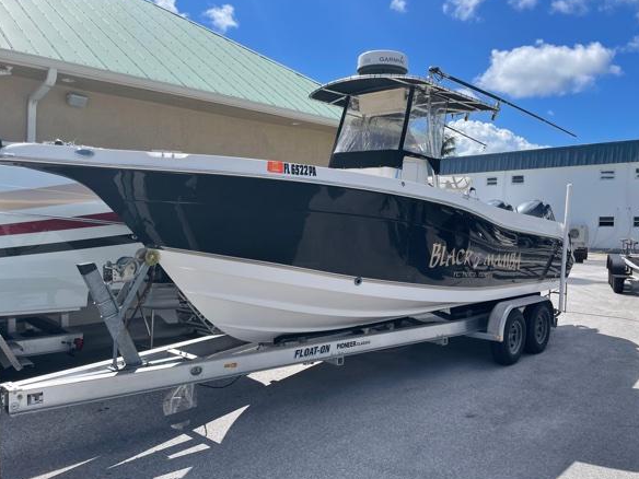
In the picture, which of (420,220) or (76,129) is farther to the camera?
(76,129)

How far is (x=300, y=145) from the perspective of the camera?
10.3 meters

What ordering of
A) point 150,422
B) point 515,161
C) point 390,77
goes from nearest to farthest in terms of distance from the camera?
point 150,422 < point 390,77 < point 515,161

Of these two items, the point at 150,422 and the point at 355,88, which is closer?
the point at 150,422

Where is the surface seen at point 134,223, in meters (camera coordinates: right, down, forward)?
(-1.23, -0.10, 3.72)

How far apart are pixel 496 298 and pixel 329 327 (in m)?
2.50

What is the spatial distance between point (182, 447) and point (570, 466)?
2.73 metres

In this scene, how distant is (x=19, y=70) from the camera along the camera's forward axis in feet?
22.3

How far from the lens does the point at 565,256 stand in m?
7.61

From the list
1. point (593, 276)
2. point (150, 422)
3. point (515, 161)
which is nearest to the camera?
point (150, 422)

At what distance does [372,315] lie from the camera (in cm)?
499

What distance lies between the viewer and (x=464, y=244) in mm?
5513

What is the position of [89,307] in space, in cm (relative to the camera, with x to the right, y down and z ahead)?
(-280, 83, 683)

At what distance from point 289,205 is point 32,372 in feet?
11.1

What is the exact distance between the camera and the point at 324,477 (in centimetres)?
353

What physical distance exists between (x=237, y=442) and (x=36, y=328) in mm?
2624

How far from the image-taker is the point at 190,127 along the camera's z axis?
8.70 meters

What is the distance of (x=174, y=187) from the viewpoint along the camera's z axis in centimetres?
372

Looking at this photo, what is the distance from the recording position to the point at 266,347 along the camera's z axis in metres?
4.62

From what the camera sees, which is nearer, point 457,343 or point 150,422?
point 150,422

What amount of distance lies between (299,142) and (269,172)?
21.2ft

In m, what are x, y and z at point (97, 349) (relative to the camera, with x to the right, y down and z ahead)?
(-2.44, 1.21, 6.17)

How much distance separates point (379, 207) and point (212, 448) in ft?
7.39
